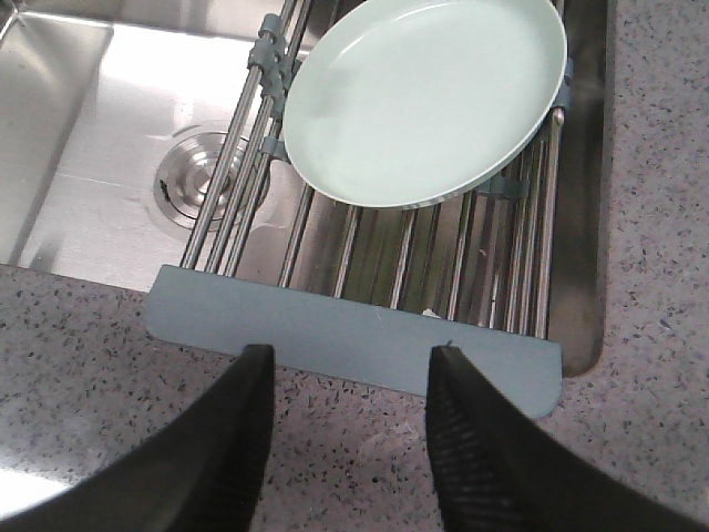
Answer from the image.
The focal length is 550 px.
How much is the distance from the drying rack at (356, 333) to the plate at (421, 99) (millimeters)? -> ~205 mm
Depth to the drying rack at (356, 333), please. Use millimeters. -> ~242 mm
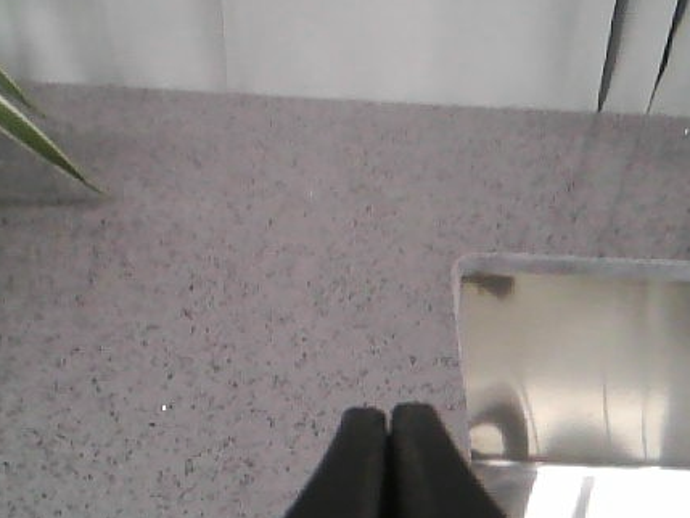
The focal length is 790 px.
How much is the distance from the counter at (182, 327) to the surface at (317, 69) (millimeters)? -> ~249 mm
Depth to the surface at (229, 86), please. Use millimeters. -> ~589 mm
